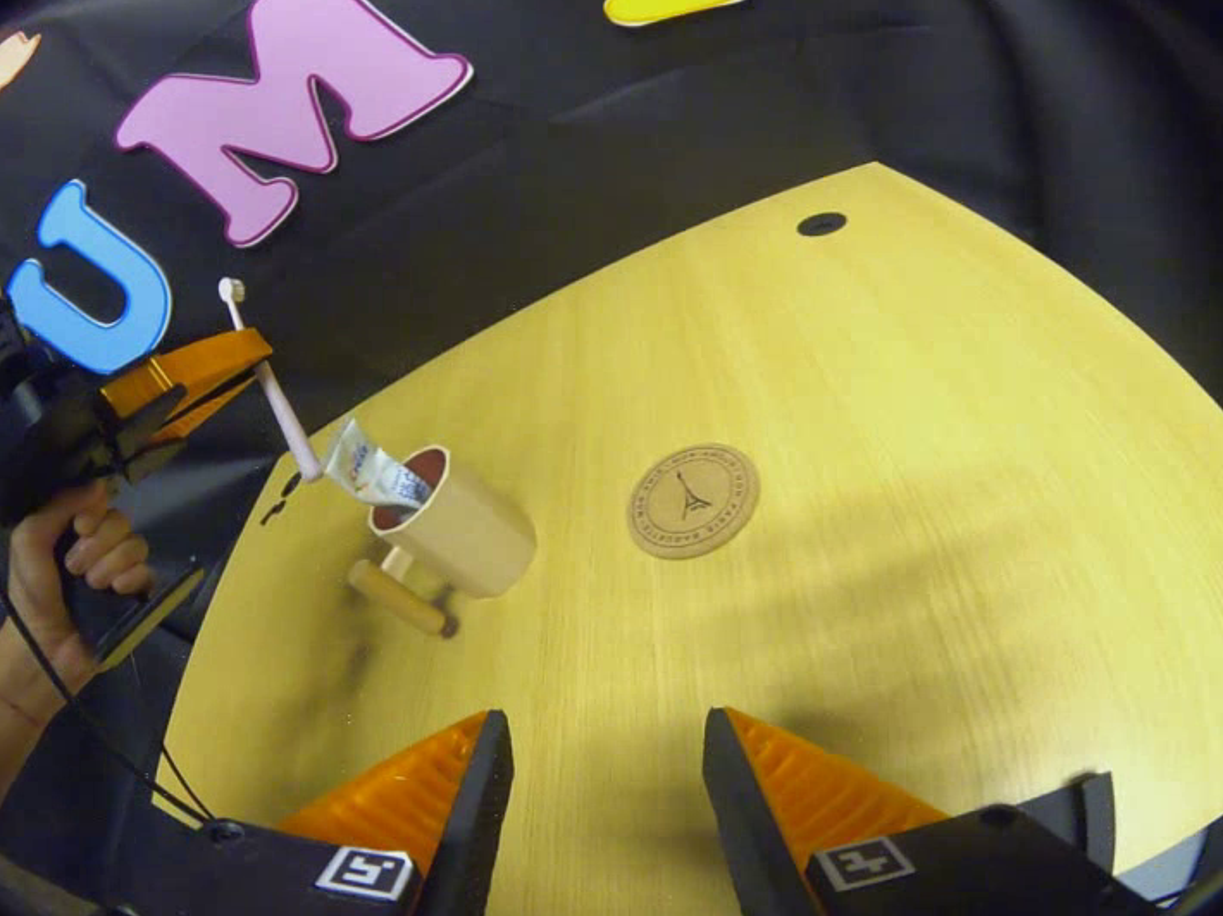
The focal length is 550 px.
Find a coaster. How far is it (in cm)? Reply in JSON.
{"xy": [693, 500], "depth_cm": 33.3}
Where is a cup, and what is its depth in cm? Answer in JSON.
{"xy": [455, 531], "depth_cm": 33.2}
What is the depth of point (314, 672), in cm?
43.7
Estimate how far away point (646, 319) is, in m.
0.519
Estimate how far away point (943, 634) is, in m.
0.192
